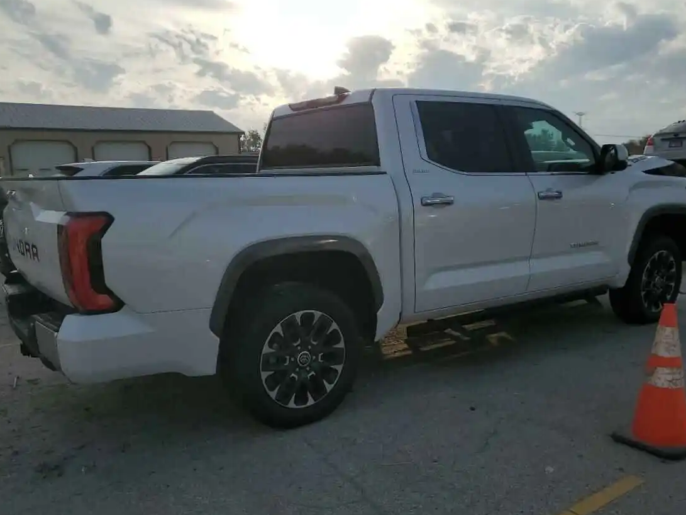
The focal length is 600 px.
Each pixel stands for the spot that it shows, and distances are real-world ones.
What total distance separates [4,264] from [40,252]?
148 centimetres

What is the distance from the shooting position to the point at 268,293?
11.3ft

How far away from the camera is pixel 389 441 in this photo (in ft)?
11.3

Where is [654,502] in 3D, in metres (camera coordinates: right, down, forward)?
(1.44, 1.13, 2.75)

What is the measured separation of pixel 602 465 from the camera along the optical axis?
10.2 ft

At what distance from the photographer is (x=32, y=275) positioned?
343cm

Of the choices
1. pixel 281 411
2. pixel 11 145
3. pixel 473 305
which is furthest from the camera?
pixel 11 145

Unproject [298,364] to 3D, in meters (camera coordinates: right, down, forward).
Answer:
(-0.26, 0.62, 3.52)

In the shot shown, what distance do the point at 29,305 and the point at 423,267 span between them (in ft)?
8.01

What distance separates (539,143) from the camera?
480cm

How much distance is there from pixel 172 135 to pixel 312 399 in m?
33.4

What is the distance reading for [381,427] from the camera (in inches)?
142

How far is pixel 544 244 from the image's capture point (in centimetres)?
466

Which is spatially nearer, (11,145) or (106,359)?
(106,359)

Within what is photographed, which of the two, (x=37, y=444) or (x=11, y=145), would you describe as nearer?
(x=37, y=444)

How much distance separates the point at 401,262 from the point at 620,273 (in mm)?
2518

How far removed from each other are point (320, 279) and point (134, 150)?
32.5m

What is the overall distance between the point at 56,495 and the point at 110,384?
1.57 meters

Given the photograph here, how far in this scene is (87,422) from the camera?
3771 millimetres

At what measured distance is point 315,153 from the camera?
458 centimetres

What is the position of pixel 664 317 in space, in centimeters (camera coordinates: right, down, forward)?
(177, 33, 329)

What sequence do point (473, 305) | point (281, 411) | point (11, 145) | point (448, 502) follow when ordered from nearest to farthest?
point (448, 502) < point (281, 411) < point (473, 305) < point (11, 145)

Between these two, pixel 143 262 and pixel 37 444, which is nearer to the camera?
pixel 143 262
